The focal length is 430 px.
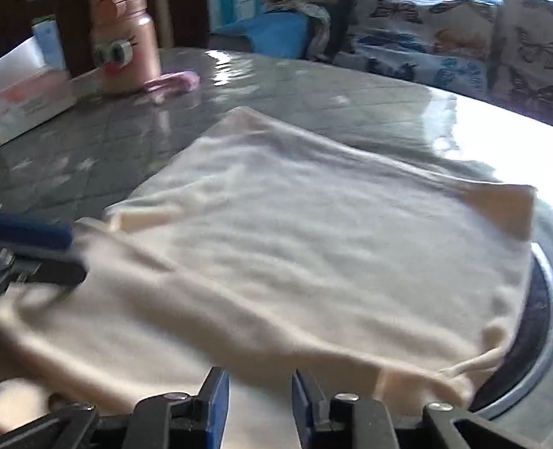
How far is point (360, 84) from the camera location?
1.704 feet

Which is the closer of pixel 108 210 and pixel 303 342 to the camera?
pixel 303 342

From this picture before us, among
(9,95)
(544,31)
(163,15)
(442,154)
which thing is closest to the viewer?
(442,154)

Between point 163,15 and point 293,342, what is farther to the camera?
point 163,15

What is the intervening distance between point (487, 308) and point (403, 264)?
59 millimetres

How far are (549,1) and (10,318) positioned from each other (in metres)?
1.813

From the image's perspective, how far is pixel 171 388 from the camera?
0.576 ft

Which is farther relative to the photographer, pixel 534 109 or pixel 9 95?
pixel 534 109

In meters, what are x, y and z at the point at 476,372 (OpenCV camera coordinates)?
(0.097, 0.069, 0.181)

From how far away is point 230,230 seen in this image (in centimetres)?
28.6

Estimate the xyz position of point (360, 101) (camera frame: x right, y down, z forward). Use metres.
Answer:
(0.096, -0.143, 0.473)

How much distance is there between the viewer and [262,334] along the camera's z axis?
0.196 meters

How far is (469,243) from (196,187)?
0.201 meters

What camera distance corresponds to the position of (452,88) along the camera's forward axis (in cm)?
139.4

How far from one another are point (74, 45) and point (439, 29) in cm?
252.2

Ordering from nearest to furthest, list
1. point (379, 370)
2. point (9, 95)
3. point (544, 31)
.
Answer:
point (379, 370)
point (9, 95)
point (544, 31)

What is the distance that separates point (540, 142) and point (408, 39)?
1304 millimetres

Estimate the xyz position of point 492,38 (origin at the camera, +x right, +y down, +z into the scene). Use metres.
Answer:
(0.839, -0.746, 1.405)

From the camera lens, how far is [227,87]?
1.710ft

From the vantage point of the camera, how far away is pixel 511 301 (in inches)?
8.73

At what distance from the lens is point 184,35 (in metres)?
2.595

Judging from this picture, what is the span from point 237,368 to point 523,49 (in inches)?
65.66

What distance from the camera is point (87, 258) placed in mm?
228
